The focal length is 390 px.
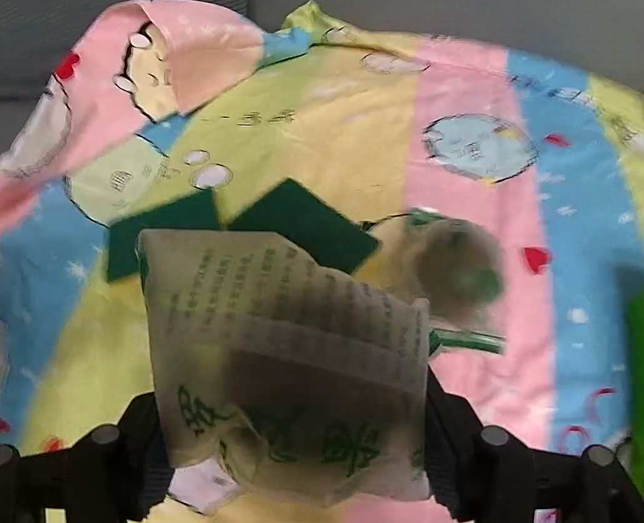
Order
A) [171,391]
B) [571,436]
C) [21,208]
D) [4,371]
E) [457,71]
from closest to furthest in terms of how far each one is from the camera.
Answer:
[171,391]
[571,436]
[4,371]
[21,208]
[457,71]

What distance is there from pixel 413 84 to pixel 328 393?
1.313 feet

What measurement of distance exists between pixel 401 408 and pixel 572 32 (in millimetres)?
555

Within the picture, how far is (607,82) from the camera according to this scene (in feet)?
1.264

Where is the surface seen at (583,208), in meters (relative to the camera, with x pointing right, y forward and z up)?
(0.232, 0.282, 0.046)

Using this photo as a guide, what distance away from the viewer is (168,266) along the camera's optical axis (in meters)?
0.086

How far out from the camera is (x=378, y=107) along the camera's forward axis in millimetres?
367

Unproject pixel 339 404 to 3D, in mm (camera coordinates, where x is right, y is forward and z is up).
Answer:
(4, 76, -30)

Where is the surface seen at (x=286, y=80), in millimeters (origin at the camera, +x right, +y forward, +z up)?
(-39, 414, 211)

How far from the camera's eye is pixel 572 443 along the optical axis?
0.610 feet

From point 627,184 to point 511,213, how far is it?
0.545 feet

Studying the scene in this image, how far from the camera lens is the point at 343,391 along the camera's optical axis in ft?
0.252

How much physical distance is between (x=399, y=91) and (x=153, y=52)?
0.272 metres

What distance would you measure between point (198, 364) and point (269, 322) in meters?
0.017

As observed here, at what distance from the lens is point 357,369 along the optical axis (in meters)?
0.079

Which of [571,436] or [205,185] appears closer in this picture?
[571,436]

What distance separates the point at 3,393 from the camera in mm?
216

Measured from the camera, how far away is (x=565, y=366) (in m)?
0.213

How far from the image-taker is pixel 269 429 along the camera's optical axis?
0.243 ft

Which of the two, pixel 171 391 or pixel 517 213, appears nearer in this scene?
pixel 171 391

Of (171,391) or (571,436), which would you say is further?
(571,436)

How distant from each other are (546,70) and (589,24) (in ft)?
0.368

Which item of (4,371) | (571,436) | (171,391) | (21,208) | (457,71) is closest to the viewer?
(171,391)
